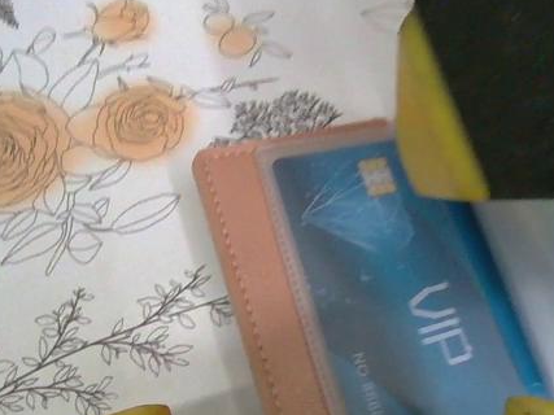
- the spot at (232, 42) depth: 17.5 cm.
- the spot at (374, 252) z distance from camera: 13.4 cm.
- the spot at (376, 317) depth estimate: 12.7 cm.
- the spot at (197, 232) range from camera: 14.8 cm.
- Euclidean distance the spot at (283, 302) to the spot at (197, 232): 3.5 cm.
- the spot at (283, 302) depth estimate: 12.9 cm.
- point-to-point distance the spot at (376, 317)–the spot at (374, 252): 1.7 cm.
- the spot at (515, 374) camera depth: 12.3 cm.
